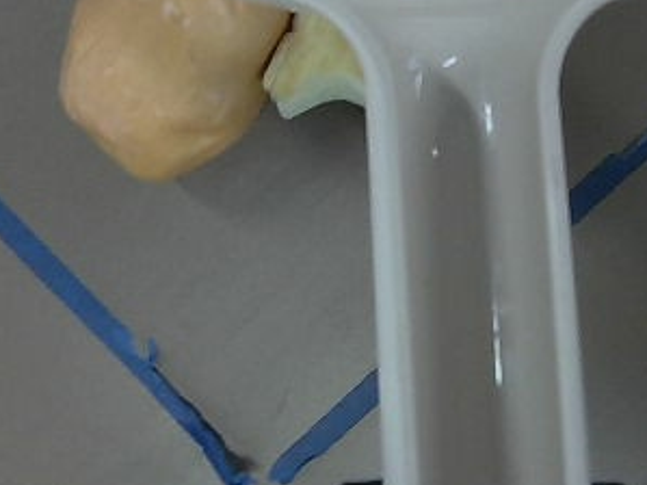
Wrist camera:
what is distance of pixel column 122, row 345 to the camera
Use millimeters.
366
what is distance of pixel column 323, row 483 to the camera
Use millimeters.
366
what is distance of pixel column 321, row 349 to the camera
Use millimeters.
360
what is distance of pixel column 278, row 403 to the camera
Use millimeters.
364
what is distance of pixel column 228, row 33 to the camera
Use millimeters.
303
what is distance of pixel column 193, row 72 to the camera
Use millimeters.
310
